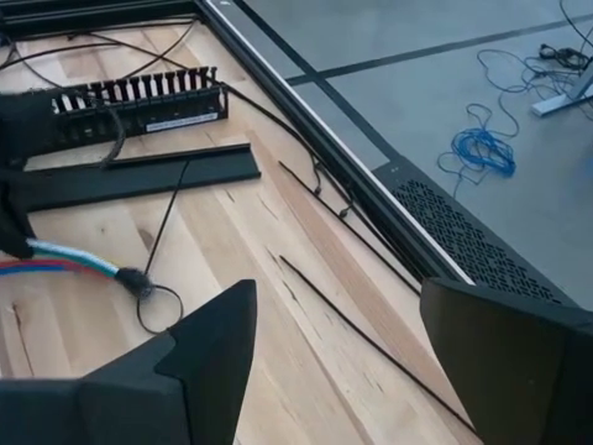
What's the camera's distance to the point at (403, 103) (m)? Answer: 2.11
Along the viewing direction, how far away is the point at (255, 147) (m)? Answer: 0.49
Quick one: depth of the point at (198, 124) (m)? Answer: 0.51
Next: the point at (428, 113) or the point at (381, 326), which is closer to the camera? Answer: point at (381, 326)
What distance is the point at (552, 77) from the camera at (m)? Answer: 2.51
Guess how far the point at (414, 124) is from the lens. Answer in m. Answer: 2.01
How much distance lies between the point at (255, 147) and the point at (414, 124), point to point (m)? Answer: 1.70
